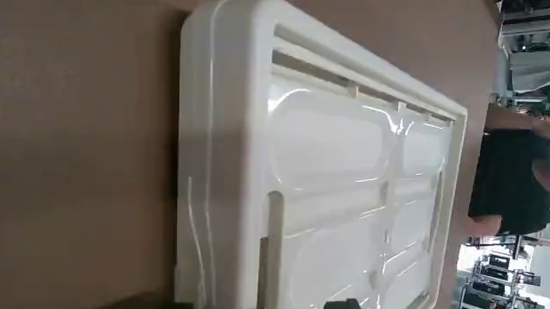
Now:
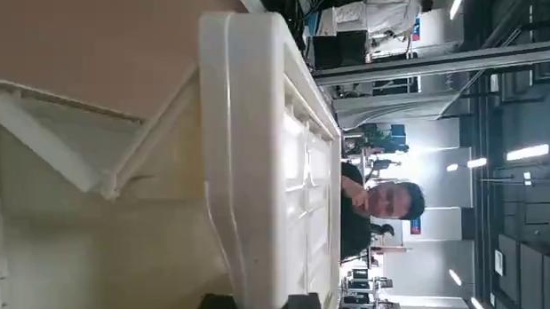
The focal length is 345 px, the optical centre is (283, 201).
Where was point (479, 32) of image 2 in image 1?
out of view
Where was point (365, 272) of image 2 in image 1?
[506, 261]
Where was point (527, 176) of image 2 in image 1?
out of view
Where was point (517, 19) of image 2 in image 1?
out of view
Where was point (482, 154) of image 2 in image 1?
out of view
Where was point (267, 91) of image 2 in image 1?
moved
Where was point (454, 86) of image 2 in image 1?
out of view
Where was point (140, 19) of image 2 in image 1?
out of view
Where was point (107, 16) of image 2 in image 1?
out of view
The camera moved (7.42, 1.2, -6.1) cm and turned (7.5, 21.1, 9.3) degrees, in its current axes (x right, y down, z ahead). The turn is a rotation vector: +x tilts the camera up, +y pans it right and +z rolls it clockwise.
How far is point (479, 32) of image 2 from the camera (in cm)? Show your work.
Same point in image 1: out of view, so can't triangulate
Depth by eye ~ 563.2 cm
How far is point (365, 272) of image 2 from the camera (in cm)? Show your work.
Same point in image 1: (506, 261)
Lens distortion: small
With the camera's turn undone = (506, 261) rotated by (-7.5, -21.1, -9.3) degrees = (367, 273)
Shift in x = 367 - 365 = 2 px, too small to triangulate
Depth by eye ~ 683.6 cm
